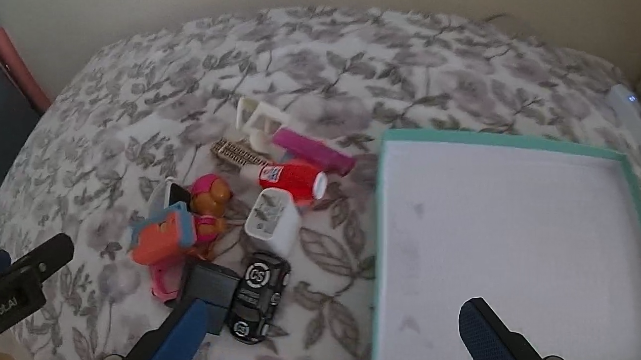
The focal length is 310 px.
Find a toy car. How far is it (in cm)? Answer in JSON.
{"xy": [259, 297], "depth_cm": 20.8}
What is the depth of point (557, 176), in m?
0.245
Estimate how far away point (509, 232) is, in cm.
22.9
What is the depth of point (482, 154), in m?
0.265
